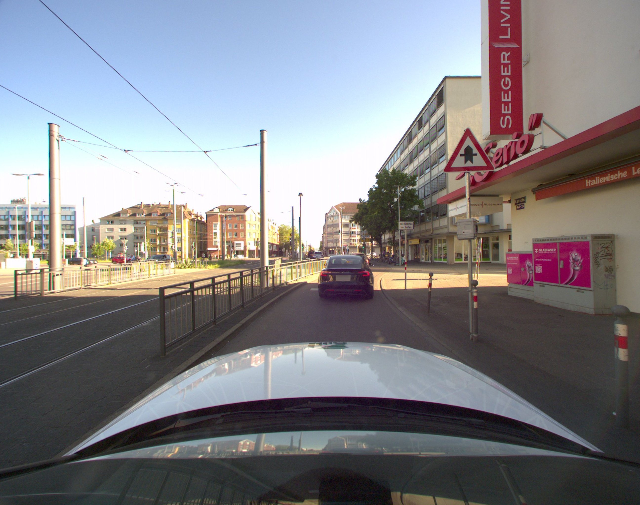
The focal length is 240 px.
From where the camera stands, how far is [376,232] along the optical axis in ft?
108

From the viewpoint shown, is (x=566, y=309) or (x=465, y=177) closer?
(x=465, y=177)

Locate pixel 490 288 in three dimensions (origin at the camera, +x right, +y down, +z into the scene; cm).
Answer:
(616, 139, 890)

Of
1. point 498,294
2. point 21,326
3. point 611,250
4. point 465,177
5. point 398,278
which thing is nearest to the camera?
point 465,177

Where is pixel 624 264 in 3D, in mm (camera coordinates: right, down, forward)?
(6268, 285, 5007)

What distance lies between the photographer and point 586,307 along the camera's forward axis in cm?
528

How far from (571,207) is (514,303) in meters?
2.77

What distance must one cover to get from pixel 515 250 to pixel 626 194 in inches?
119

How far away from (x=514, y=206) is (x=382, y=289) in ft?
16.9

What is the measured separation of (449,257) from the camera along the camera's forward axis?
25207 millimetres

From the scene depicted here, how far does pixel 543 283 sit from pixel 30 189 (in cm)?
3603

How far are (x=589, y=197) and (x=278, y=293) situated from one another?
8.69 m

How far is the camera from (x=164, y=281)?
12.6 m

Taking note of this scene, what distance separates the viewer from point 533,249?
6522mm

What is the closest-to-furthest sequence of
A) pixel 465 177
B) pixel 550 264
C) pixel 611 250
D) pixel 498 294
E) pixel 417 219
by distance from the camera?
pixel 465 177
pixel 611 250
pixel 550 264
pixel 498 294
pixel 417 219

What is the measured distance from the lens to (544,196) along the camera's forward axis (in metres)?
6.36

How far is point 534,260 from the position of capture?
6.52m

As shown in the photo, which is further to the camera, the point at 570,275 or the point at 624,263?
the point at 570,275

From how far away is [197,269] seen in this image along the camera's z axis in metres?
21.0

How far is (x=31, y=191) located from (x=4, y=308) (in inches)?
941

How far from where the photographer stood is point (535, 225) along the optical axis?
7077mm

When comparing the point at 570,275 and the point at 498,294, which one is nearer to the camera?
the point at 570,275

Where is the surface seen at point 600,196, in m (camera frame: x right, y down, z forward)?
(6.25, -1.22, 5.41)
